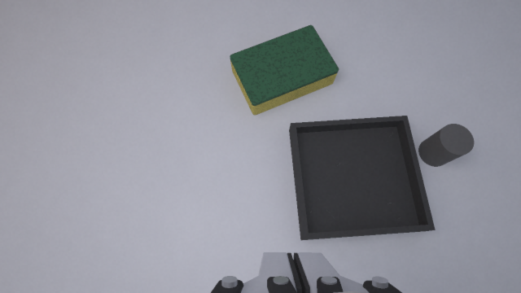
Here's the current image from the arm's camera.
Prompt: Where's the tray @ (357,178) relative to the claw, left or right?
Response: right

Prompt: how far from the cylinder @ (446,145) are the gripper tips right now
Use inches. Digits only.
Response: 8.9

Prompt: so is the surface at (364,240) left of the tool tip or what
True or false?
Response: false

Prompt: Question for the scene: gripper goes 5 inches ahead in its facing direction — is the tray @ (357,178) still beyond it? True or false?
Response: true

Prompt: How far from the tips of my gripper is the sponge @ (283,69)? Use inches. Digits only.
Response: 9.3

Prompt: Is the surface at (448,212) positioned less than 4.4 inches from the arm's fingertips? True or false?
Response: false

